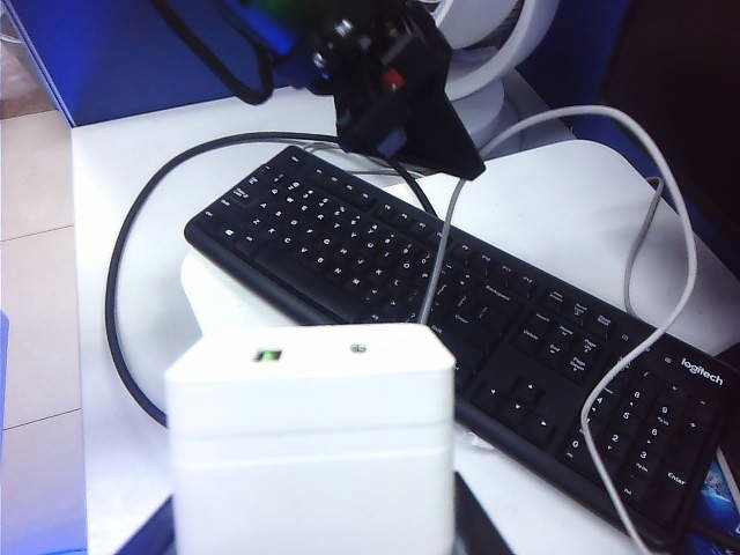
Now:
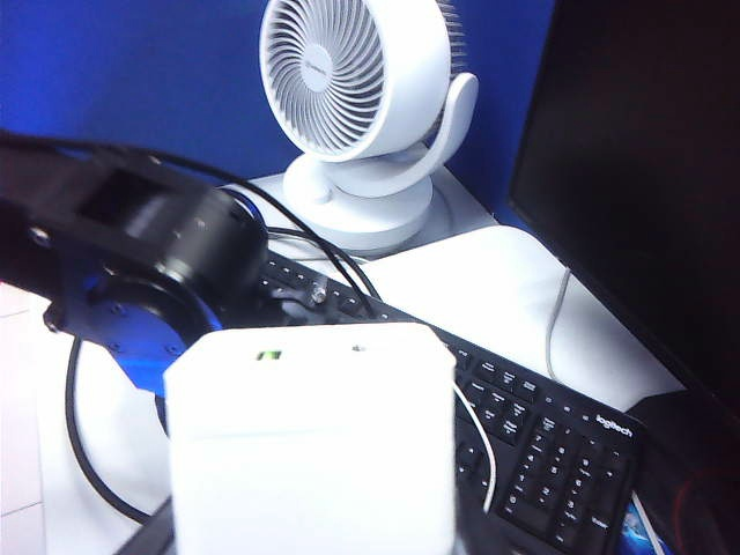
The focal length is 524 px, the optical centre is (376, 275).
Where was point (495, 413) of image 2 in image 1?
[561, 348]
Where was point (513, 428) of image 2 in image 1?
[582, 366]
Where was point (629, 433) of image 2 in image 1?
[719, 380]
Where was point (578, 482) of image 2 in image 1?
[654, 431]
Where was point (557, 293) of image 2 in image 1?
[643, 219]
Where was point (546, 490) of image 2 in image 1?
[615, 438]
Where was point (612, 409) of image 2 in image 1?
[700, 353]
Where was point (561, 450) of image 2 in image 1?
[636, 394]
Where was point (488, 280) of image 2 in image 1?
[561, 201]
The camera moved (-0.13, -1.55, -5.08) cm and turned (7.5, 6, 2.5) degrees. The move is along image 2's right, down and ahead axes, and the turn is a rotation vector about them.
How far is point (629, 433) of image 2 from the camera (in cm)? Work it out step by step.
Match in image 1: (719, 380)
Lens distortion: small
Corrected for the turn = (719, 380) rotated by (-7.5, -6, -2.5) degrees = (660, 431)
Shift in x = 660 - 629 = 31 px
Pixels from centre = 660 - 376 = 284 px
Depth = (focal length · move right - pixels from centre · move ahead) / shift = (524 · (-0.13) - 284 · (-5.08)) / 31 = (-68.12 - (-1442.72)) / 31 = 1374.6 / 31 = 44.3 cm
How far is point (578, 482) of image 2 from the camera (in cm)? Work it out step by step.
Match in image 1: (654, 431)
Lens distortion: small
Corrected for the turn = (654, 431) rotated by (-7.5, -6, -2.5) degrees = (606, 488)
Shift in x = 606 - 578 = 28 px
Pixels from centre = 606 - 376 = 230 px
Depth = (focal length · move right - pixels from centre · move ahead) / shift = (524 · (-0.13) - 230 · (-5.08)) / 28 = (-68.12 - (-1168.4)) / 28 = 1100.28 / 28 = 39.3 cm
